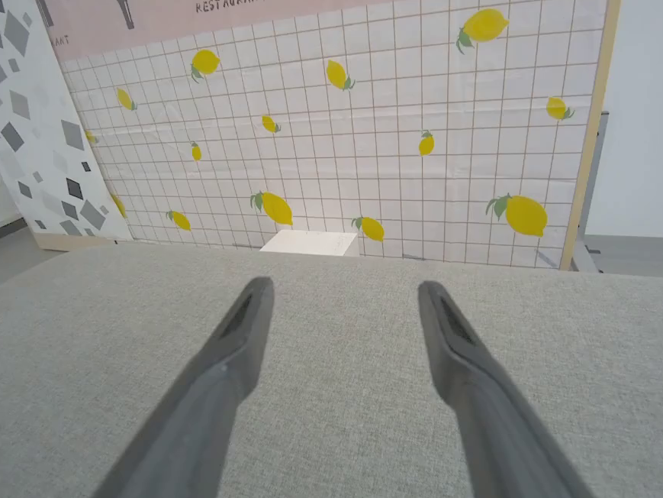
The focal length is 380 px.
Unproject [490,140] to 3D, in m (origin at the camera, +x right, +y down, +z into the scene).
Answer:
(0.312, -0.212, 0.739)

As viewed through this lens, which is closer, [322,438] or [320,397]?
[322,438]

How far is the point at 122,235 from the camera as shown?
125.9cm

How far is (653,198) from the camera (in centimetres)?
83.8

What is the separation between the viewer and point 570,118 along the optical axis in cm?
67.3

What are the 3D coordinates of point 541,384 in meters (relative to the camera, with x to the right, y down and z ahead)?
(0.121, 0.078, 0.213)

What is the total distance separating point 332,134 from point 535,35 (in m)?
0.420

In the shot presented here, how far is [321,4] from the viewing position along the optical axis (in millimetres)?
729

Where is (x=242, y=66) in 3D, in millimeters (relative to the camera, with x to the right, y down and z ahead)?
(-199, -406, 842)

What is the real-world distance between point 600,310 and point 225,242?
3.281 feet

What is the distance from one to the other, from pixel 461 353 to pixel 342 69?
2.612 ft

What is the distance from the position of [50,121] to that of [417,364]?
1340 millimetres

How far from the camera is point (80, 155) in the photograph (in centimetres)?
114.4

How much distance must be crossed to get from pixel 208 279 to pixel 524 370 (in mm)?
290

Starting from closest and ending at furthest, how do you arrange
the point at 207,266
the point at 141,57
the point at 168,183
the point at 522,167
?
the point at 207,266 → the point at 522,167 → the point at 141,57 → the point at 168,183

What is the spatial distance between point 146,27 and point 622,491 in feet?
3.615

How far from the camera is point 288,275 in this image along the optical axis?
1.209 feet

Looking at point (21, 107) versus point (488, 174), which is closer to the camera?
point (488, 174)

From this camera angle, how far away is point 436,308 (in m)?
0.093

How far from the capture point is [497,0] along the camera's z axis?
63.3 centimetres

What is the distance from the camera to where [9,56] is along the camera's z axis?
1050mm

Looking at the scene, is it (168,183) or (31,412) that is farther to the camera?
(168,183)

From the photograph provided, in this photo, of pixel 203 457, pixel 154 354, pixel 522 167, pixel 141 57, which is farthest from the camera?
pixel 141 57
